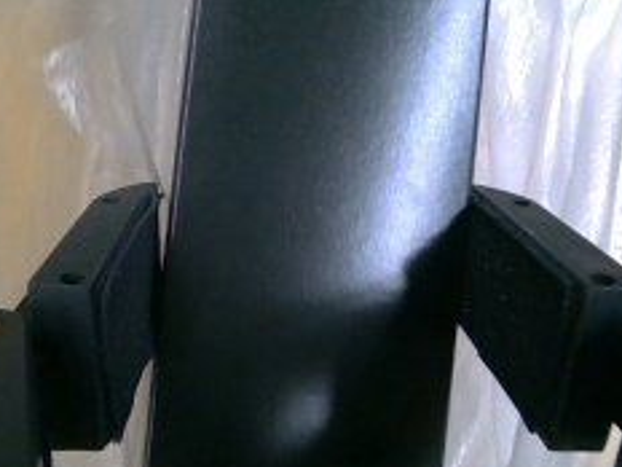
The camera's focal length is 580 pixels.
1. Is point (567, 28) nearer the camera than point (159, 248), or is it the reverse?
Point (159, 248)
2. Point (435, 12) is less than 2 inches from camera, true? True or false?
False
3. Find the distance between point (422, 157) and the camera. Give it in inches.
3.8 inches
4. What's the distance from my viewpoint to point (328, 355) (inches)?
3.6 inches
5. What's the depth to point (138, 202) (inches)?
3.7 inches
